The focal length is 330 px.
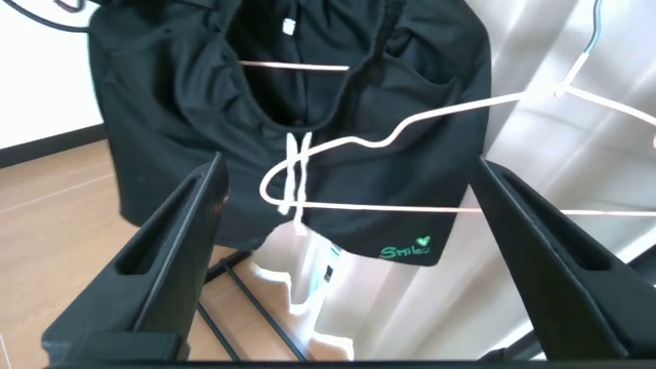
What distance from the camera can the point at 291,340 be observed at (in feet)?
3.861

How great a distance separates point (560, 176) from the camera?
42.1cm

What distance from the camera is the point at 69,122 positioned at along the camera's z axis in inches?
59.58

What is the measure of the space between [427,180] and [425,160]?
3.2cm

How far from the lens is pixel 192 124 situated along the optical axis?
1.306 feet

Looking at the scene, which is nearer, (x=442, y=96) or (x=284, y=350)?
(x=442, y=96)

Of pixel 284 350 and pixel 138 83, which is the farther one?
pixel 284 350

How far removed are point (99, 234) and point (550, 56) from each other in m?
1.560

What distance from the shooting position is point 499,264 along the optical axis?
57.9 cm

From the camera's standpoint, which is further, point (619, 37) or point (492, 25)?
point (492, 25)

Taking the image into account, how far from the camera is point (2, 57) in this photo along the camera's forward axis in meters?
1.229

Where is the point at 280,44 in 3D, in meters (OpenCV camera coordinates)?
(-0.053, -0.168, 0.383)

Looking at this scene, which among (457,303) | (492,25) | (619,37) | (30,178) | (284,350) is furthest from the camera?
(30,178)

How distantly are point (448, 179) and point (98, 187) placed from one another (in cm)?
159.6

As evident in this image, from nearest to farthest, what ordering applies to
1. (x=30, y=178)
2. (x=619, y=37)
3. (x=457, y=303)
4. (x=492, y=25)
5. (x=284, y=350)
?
(x=619, y=37)
(x=492, y=25)
(x=457, y=303)
(x=284, y=350)
(x=30, y=178)

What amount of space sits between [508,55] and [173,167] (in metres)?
0.473

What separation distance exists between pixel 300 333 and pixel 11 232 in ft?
3.926

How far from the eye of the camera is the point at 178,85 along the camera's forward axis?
37.4 centimetres

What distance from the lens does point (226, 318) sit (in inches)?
46.88

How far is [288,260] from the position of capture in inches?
49.32

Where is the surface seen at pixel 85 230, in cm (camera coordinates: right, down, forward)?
(-98.7, 17.6, 132.9)

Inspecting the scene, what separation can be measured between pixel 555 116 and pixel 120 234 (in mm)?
1503

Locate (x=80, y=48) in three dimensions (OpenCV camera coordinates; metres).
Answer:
(-1.025, -0.581, 1.345)
